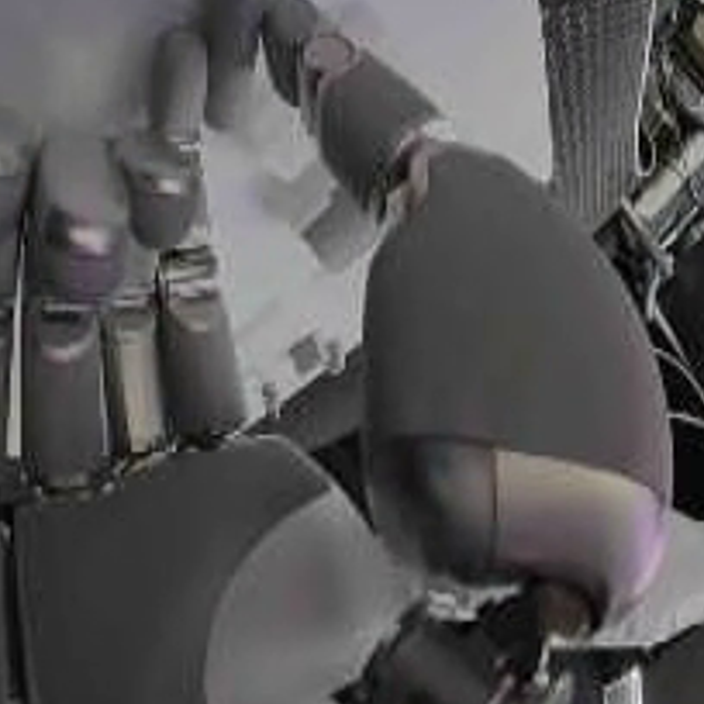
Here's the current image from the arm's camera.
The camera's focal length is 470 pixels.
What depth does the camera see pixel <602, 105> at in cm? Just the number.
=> 31.2
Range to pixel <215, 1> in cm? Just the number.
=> 9.7
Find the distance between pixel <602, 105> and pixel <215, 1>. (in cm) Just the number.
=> 32.1
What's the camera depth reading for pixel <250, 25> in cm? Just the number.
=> 10.4
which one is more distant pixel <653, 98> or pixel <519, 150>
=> pixel <653, 98>
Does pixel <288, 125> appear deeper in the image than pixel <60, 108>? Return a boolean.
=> True
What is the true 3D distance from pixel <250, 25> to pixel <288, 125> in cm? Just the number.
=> 3.7
